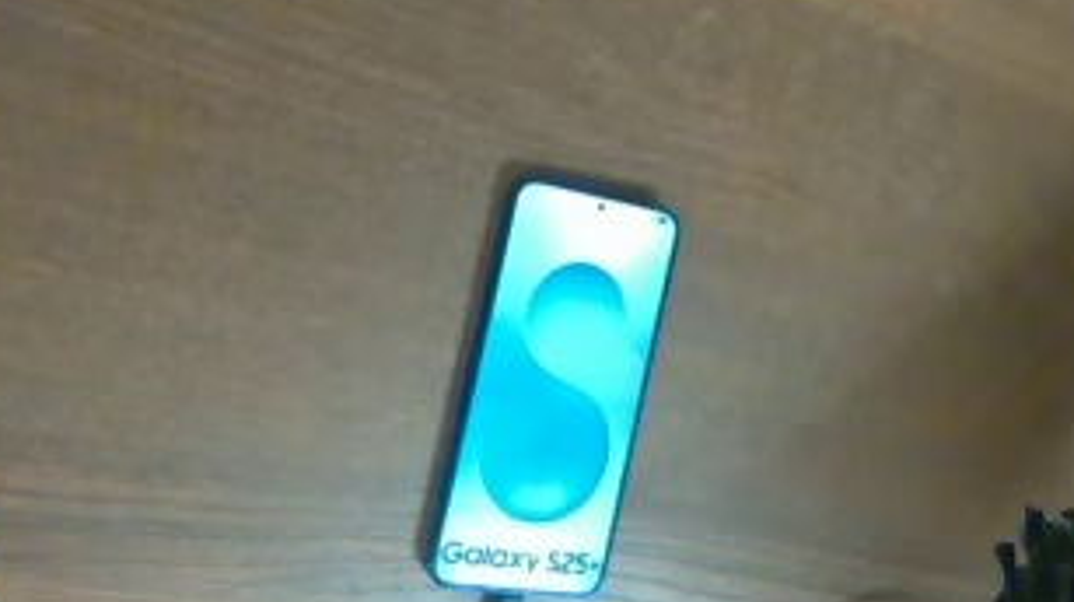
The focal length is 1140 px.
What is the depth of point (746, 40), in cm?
48.7
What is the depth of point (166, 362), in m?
0.390
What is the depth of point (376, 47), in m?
0.418
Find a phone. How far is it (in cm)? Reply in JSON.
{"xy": [585, 260], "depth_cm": 44.6}
